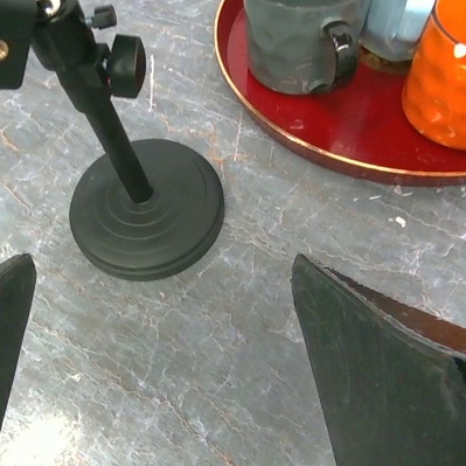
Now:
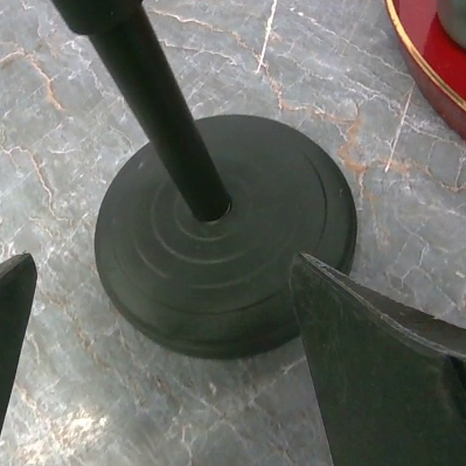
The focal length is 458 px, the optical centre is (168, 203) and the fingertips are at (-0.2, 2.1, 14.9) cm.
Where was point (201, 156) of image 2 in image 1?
[138, 167]
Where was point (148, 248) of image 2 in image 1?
[109, 223]
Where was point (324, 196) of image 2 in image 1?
[203, 179]
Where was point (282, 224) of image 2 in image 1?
[183, 197]
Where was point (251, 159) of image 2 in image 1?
[161, 164]
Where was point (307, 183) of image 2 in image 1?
[194, 173]
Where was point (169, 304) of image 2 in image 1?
[129, 252]
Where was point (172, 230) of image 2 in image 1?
[121, 211]
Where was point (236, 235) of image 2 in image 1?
[160, 207]
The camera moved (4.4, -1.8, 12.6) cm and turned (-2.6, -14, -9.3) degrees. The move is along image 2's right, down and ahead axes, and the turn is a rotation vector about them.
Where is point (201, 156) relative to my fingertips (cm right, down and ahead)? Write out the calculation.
In image 1: (138, 167)
Lens distortion: small
Corrected for the turn = (138, 167) rotated by (2.6, 14, 9.3) degrees = (259, 150)
Shift in x = 259 - 201 = 58 px
Pixels from centre = 259 - 168 = 91 px
Depth = (focal length · move right - pixels from centre · move ahead) / shift = (458 · 4.4 - 91 · 12.6) / 58 = (2015.2 - 1146.6) / 58 = 868.6 / 58 = 15.0 cm
Right of the camera = (x - centre x) · depth / focal length = (201 - 168) · 15.0 / 458 = 1.1 cm
Down from the camera = (y - centre y) · depth / focal length = (156 - 203) · 15.0 / 458 = -1.5 cm
Offset = (right, down, depth) - fingertips = (1.1, -1.5, 15.0) - (-0.2, 2.1, 14.9) = (1.3, -3.6, 0.1) cm
Between the fingers? no
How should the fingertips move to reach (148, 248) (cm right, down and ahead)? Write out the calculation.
In image 1: (109, 223)
Lens distortion: small
Corrected for the turn = (109, 223) rotated by (2.6, 14, 9.3) degrees = (220, 201)
Shift in x = 220 - 148 = 72 px
Pixels from centre = 220 - 168 = 52 px
Depth = (focal length · move right - pixels from centre · move ahead) / shift = (458 · 4.4 - 52 · 12.6) / 72 = (2015.2 - 655.2) / 72 = 1360 / 72 = 18.9 cm
Right of the camera = (x - centre x) · depth / focal length = (148 - 168) · 18.9 / 458 = -0.8 cm
Down from the camera = (y - centre y) · depth / focal length = (248 - 203) · 18.9 / 458 = 1.9 cm
Offset = (right, down, depth) - fingertips = (-0.8, 1.9, 18.9) - (-0.2, 2.1, 14.9) = (-0.6, -0.2, 4.0) cm
Between the fingers? no
